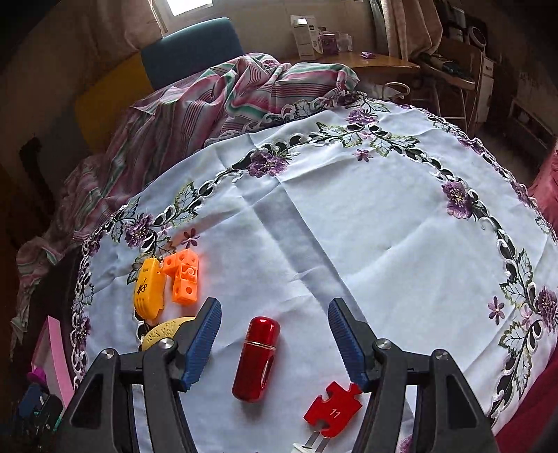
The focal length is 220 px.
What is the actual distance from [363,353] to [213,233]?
223 mm

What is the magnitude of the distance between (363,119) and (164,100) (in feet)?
1.541

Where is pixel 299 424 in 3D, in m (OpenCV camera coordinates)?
(0.021, 0.145, 0.125)

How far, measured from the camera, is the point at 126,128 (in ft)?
1.598

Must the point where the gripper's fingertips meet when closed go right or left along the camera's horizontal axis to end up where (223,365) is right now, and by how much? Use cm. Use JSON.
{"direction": "left", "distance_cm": 4.8}

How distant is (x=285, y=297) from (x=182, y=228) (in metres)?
0.168

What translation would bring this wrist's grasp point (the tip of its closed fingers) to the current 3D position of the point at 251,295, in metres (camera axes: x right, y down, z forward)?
(-0.023, 0.014, 0.074)

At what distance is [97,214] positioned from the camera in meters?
0.464

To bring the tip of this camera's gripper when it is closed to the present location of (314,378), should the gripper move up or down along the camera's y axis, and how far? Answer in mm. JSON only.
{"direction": "down", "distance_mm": 73}

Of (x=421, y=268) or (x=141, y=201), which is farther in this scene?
(x=141, y=201)

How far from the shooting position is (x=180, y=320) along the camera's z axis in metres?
0.181

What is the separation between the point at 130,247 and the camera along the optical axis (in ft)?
0.938

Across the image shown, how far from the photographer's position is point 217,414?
0.142m

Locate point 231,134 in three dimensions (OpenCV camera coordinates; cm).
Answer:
(-8.4, -21.6, 37.8)

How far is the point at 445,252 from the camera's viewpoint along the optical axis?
0.171m

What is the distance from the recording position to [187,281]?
0.209 m

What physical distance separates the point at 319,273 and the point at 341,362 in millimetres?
84

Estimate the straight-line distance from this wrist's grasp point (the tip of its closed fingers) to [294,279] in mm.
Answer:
75

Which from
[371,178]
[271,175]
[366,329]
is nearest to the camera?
[366,329]

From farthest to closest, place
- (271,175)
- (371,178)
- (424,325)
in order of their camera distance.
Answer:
(271,175)
(371,178)
(424,325)

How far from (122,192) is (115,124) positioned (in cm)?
38.5

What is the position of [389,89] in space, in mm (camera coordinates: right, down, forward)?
(470, -630, 612)

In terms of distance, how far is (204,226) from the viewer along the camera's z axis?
0.266m

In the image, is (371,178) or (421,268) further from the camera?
(371,178)

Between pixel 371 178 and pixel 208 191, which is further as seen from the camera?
pixel 208 191

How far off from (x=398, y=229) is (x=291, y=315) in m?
0.142

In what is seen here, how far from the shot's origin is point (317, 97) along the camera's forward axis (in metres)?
0.365
